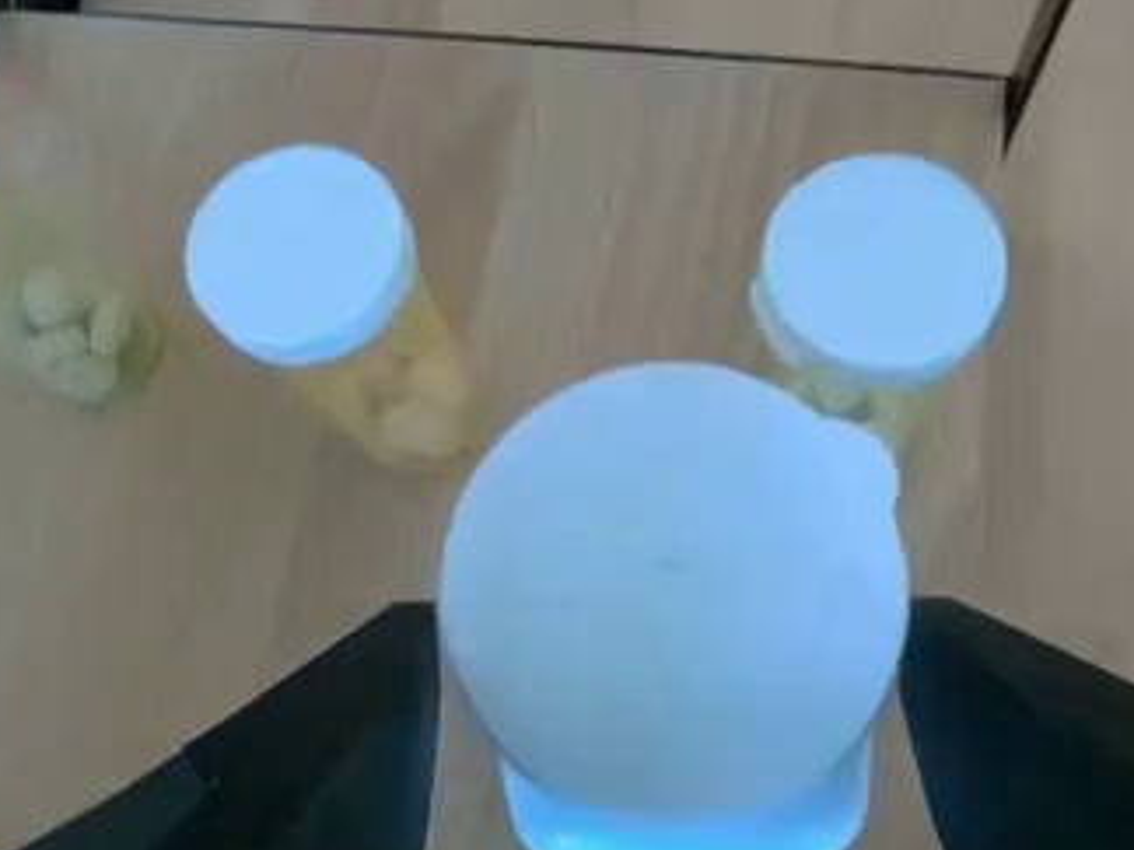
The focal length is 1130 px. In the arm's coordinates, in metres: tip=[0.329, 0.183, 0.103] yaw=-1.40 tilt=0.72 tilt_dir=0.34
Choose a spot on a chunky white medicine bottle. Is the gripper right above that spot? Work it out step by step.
Chunky white medicine bottle: at (677, 613)
Where the gripper would land: (694, 633)
Error right in the image ~ 0.000 m
Error up in the image ~ -0.002 m
Image right, in the arm's axes = (cos(yaw), sin(yaw)) = (cos(-1.40), sin(-1.40)) = (0.170, -0.985)
Image up, in the arm's axes = (-sin(yaw), cos(yaw)) = (0.985, 0.170)
Move = error right * image right + error up * image up = 0.000 * (0.170, -0.985) + (-0.002) * (0.985, 0.170) = (-0.002, 0.000) m
Target = tip + move = (0.329, 0.183) + (-0.002, 0.000) = (0.327, 0.183) m
Length of the move = sqrt((-0.002)**2 + 0.000**2) = 0.002 m
Lined up (within 0.02 m)? 0.002 < 0.02, so yes
